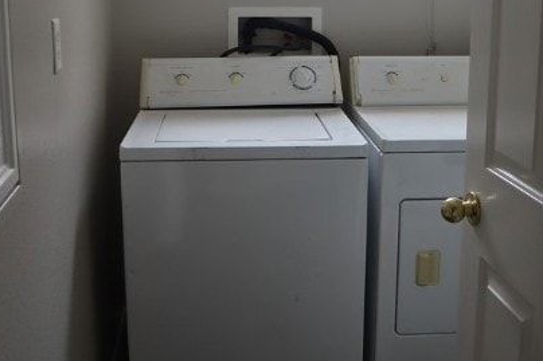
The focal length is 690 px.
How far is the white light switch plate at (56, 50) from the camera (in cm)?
149.7
